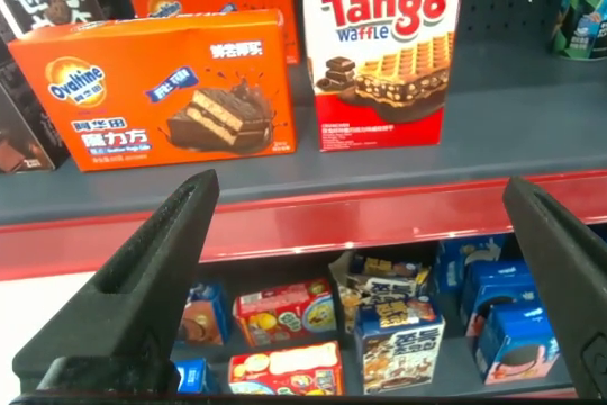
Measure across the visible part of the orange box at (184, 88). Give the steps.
Physical size ≈ 17.3 cm
Edge pixels: (42, 101), (287, 79)
Apparent size = √((287 − 42)² + (101 − 79)²) = 246 px
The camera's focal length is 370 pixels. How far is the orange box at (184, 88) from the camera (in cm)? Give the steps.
Depth = focal length × physical size ÷ apparent size = 370 × 17.3 ÷ 246 = 26.0 cm
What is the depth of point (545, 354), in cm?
51.1
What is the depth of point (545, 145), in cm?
29.1
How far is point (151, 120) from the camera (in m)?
0.273
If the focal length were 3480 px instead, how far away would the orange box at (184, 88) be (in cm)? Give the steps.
Depth = focal length × physical size ÷ apparent size = 3480 × 17.3 ÷ 246 = 244.7 cm
